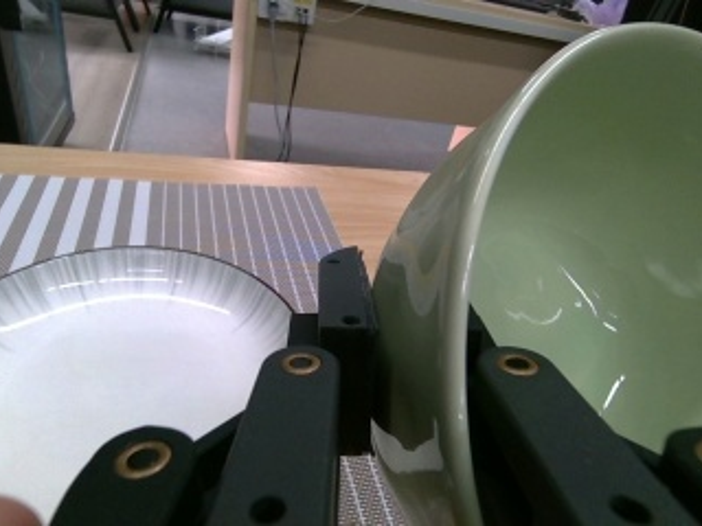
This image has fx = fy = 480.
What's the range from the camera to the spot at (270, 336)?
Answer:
Its depth is about 27.0 centimeters.
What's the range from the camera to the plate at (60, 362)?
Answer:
Its depth is about 23.9 centimeters.
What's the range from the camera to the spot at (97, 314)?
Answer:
Its depth is about 26.6 centimeters.
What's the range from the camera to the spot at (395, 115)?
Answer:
Its depth is about 172.0 centimeters.
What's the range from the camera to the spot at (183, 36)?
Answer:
Its depth is about 335.0 centimeters.
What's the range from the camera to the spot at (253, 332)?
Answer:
Its depth is about 27.5 centimeters.
